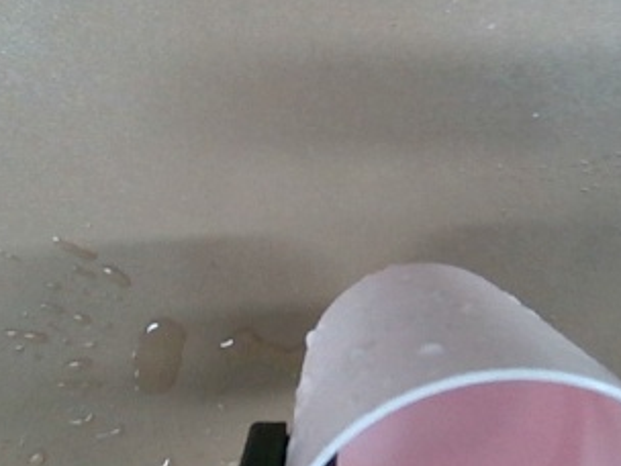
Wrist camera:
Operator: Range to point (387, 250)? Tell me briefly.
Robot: The range from the camera to point (387, 250) is 26.2 cm.
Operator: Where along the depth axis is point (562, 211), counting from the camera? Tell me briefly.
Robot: Seen from the camera, point (562, 211) lies at a depth of 26.7 cm.
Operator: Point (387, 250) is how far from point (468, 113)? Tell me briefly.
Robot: The direct distance between point (468, 113) and point (387, 250) works out to 5.2 cm.
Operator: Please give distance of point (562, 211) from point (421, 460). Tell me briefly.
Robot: From point (562, 211) to point (421, 460) it is 10.7 cm.
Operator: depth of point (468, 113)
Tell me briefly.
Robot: Point (468, 113) sits 25.6 cm from the camera.
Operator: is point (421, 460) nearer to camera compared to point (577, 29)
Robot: yes
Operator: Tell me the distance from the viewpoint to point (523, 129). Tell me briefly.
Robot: The camera sees point (523, 129) at a depth of 25.9 cm.
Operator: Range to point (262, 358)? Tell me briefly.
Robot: The distance between the lens and point (262, 358) is 26.5 cm.
